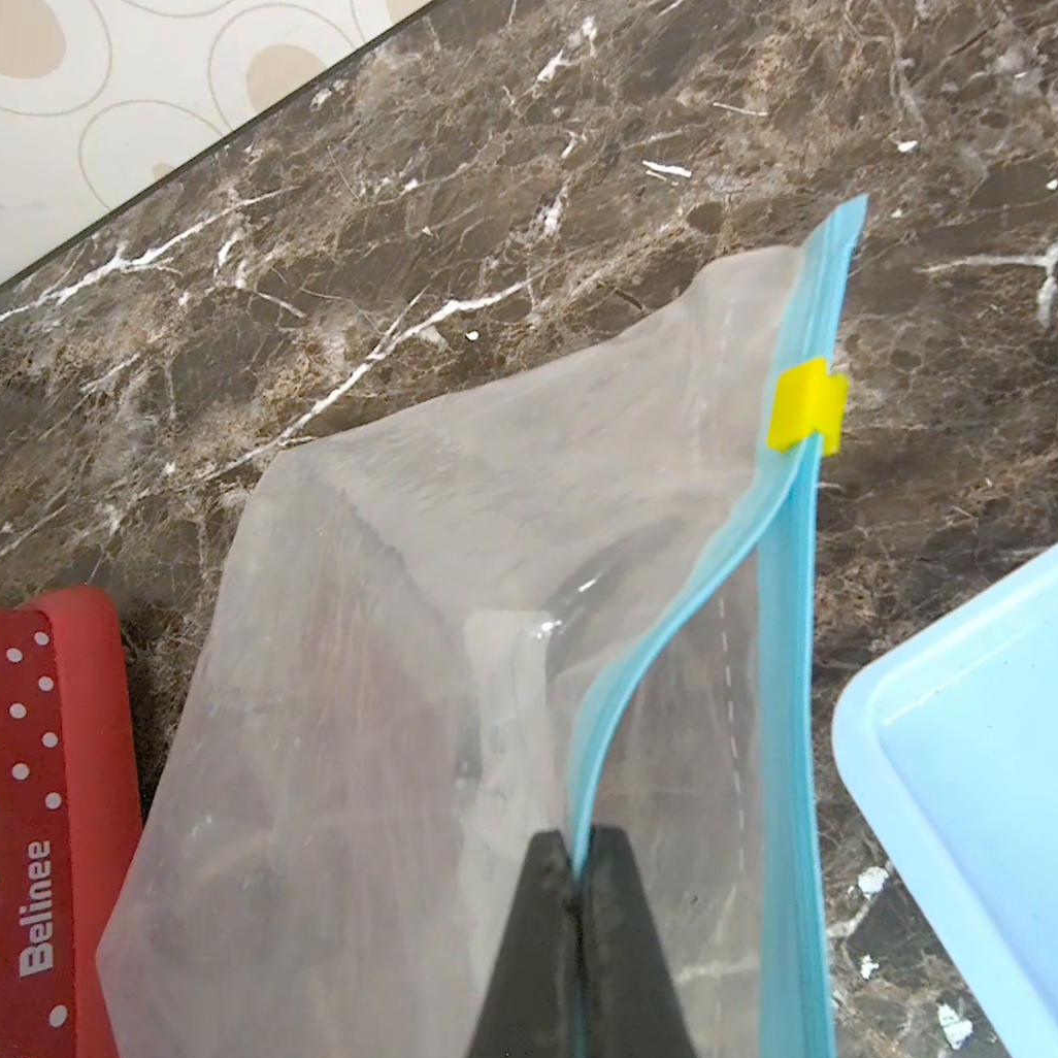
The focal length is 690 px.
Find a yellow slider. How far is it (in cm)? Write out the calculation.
Location: (806, 406)
Opposite edges: (804, 440), (816, 358)
Span in pixels = √((816 − 804)² + (440 − 358)²) = 83 px
Real span ≈ 1.4 cm
Distance from the camera = focal length × real span ÷ span in pixels = 690 × 1.4 ÷ 83 = 11.6 cm
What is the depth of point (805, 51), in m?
0.324
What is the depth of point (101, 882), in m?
0.281
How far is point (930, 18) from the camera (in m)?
0.307
